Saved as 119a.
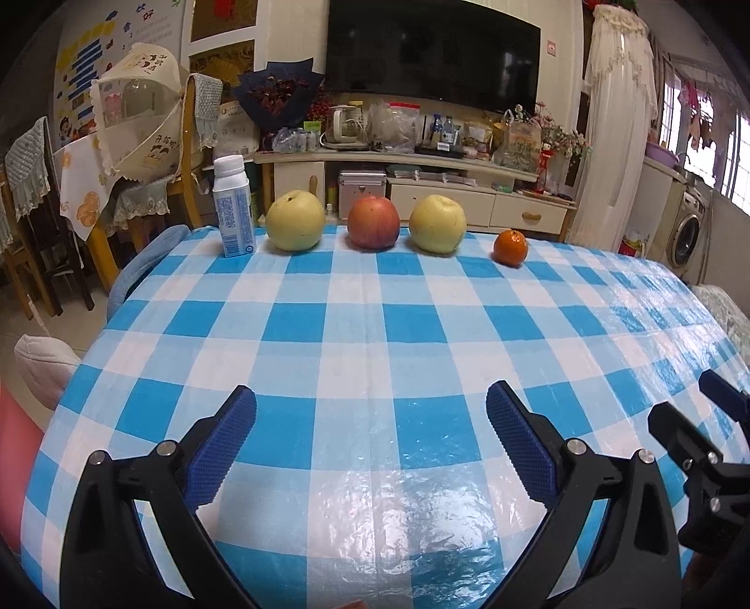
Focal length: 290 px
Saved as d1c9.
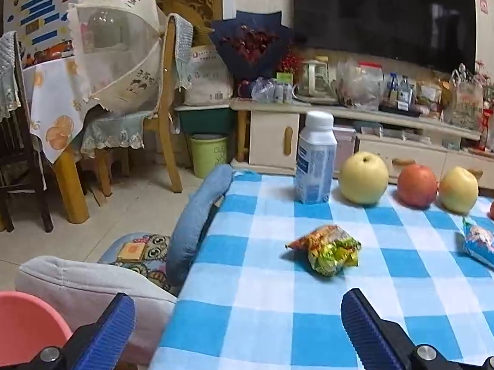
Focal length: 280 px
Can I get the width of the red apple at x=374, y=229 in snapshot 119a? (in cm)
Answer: 6.9 centimeters
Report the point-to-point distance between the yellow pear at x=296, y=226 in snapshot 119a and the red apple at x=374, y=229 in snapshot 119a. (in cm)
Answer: 9.9 centimeters
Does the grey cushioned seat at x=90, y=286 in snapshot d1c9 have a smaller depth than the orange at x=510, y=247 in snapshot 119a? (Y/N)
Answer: Y
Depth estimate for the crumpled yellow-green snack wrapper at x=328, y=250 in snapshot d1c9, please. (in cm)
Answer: 27.6 centimeters
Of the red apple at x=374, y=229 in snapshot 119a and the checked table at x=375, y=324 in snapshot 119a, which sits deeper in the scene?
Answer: the red apple
